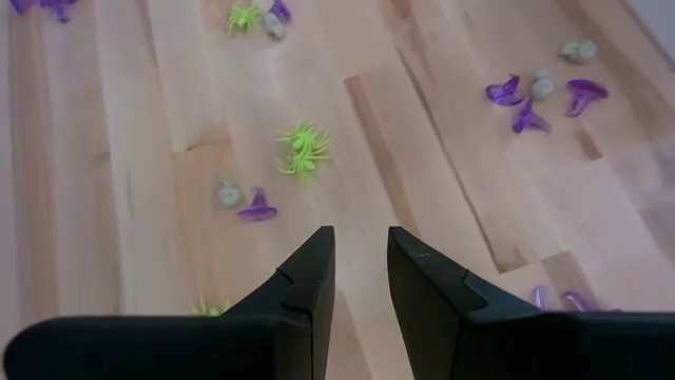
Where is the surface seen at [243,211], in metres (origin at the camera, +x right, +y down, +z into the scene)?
(-0.059, 0.016, 0.219)

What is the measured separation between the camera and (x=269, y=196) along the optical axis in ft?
0.73

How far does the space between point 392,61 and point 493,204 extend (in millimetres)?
118

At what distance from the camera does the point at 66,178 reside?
24.4cm

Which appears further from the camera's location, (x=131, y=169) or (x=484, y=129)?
(x=131, y=169)

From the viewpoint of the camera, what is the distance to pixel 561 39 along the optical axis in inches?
9.11

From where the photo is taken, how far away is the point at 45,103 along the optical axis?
0.27 metres

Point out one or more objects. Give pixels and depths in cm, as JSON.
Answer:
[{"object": "worktop", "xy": [422, 137], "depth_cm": 22.2}]

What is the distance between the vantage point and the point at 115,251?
0.732ft

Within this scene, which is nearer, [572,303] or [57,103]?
[572,303]

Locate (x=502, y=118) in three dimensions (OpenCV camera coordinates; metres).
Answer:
(0.108, -0.044, 0.220)

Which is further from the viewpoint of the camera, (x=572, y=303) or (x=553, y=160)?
(x=553, y=160)

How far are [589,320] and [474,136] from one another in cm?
19.8

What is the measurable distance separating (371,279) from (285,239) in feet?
0.19

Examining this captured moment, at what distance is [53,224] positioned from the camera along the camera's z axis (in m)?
0.23

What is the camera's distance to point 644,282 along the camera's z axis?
0.18 meters

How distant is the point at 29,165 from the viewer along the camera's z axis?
25.1 cm

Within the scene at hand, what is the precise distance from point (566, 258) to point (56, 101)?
1.222 ft
